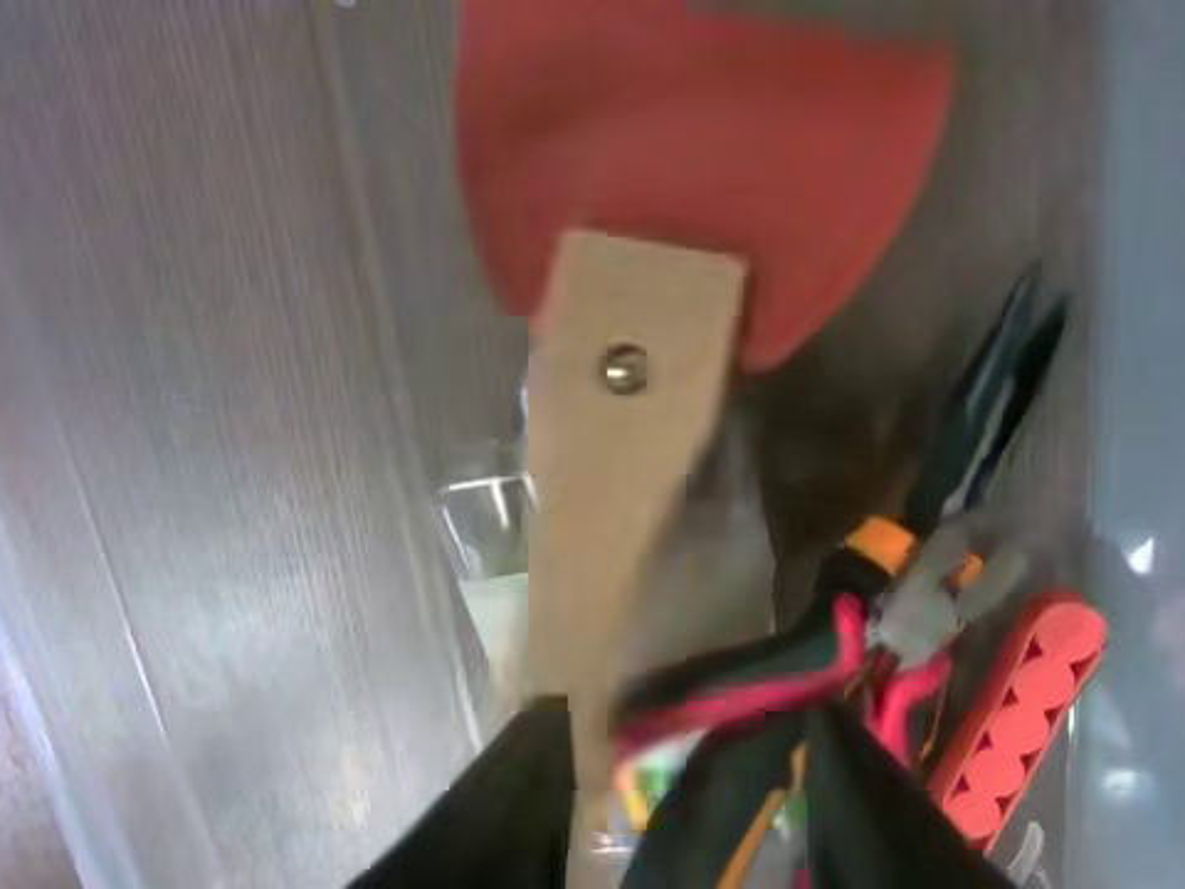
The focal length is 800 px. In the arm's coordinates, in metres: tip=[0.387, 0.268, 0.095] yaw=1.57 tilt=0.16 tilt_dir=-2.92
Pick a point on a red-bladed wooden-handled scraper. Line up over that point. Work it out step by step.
Red-bladed wooden-handled scraper: pixel (694, 144)
Going straight down, the gripper lands at: (693, 518)
Error right in the image ≈ 0.000 m
Error up in the image ≈ 0.073 m
Image right, in the arm's axes = (cos(yaw), sin(yaw)) = (cos(1.57), sin(1.57)) = (0.001, 1.000)
Image up, in the arm's axes = (-sin(yaw), cos(yaw)) = (-1.000, 0.001)
Move = error right · image right + error up · image up = 0.000 · (0.001, 1.000) + 0.073 · (-1.000, 0.001) = (-0.073, 0.000) m
New position = tip + move = (0.387, 0.268) + (-0.073, 0.000) = (0.314, 0.268) m
Distance to move = √((-0.073)² + 0.000²) = 0.073 m
Lined up already (within 0.02 m)? 0.073 ≥ 0.02, so no
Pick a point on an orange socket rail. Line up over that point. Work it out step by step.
Orange socket rail: pixel (1050, 655)
Going straight down, the gripper lands at: (693, 518)
Error right in the image ≈ 0.085 m
Error up in the image ≈ -0.040 m
Image right, in the arm's axes = (cos(yaw), sin(yaw)) = (cos(1.57), sin(1.57)) = (0.001, 1.000)
Image up, in the arm's axes = (-sin(yaw), cos(yaw)) = (-1.000, 0.001)
Move = error right · image right + error up · image up = 0.085 · (0.001, 1.000) + (-0.040) · (-1.000, 0.001) = (0.040, 0.085) m
New position = tip + move = (0.387, 0.268) + (0.040, 0.085) = (0.427, 0.353) m
Distance to move = √(0.040² + 0.085²) = 0.094 m
Lined up already (within 0.02 m)? 0.094 ≥ 0.02, so no
